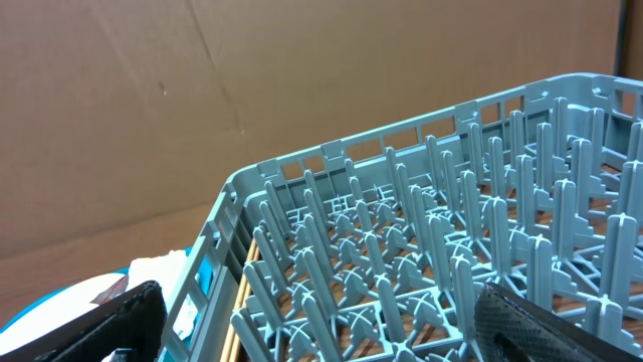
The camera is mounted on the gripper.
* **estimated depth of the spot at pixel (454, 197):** 376 mm
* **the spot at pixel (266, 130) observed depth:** 593 mm
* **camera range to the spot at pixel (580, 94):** 405 mm
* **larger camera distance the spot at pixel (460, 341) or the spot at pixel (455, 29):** the spot at pixel (455, 29)
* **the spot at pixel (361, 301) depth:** 313 mm
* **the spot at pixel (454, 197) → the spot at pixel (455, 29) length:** 310 mm
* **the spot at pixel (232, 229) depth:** 402 mm
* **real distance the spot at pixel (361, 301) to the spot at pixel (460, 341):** 97 mm
